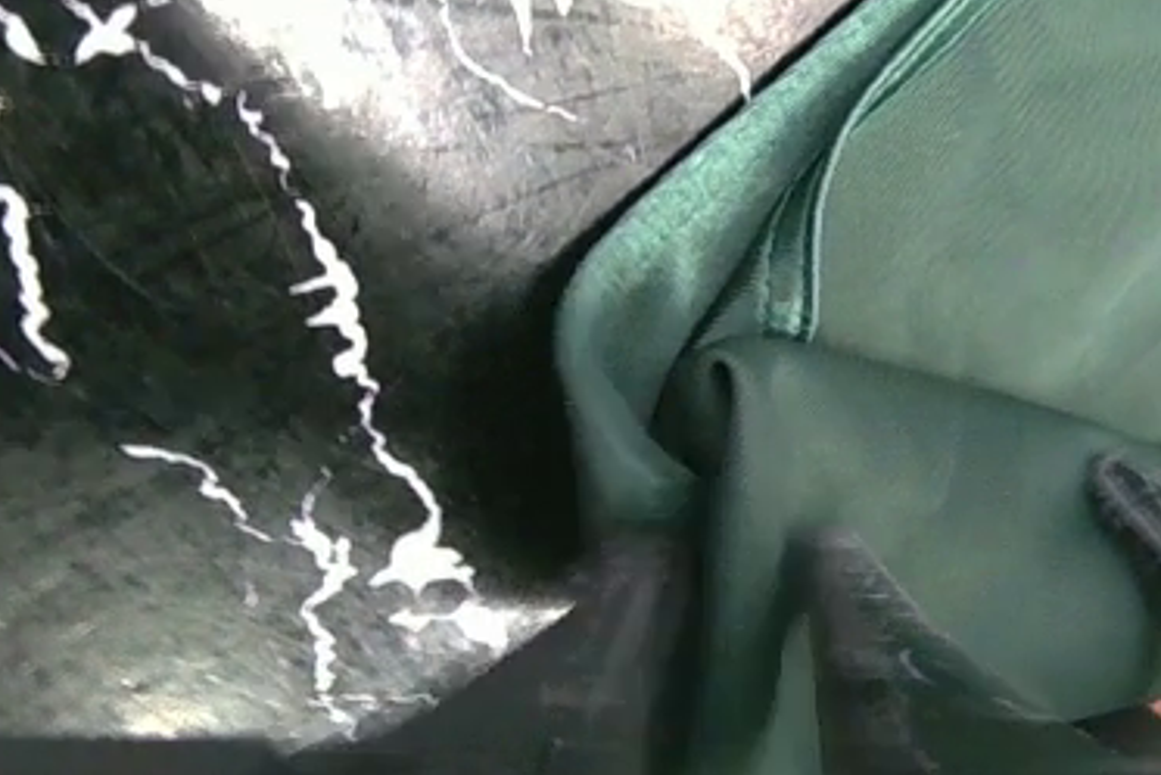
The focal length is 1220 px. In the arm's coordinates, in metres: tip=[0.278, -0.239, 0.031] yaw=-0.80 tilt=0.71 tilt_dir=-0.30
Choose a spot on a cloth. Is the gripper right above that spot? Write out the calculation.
Cloth: at (1140, 175)
Where the gripper would land: (733, 540)
Offset right in the picture: about 0.094 m
Offset up in the picture: about 0.022 m
Picture right, in the arm's axes = (cos(yaw), sin(yaw)) = (cos(-0.80), sin(-0.80)) = (0.697, -0.717)
Picture up, in the arm's axes = (-sin(yaw), cos(yaw)) = (0.717, 0.697)
Move = offset right * picture right + offset up * picture up = 0.094 * (0.697, -0.717) + 0.022 * (0.717, 0.697) = (0.081, -0.052) m
New position = tip + move = (0.278, -0.239) + (0.081, -0.052) = (0.359, -0.291) m
Length of the move = sqrt(0.081^2 + (-0.052)^2) = 0.096 m
Lined up (within 0.02 m)? 0.096 >= 0.02, so no
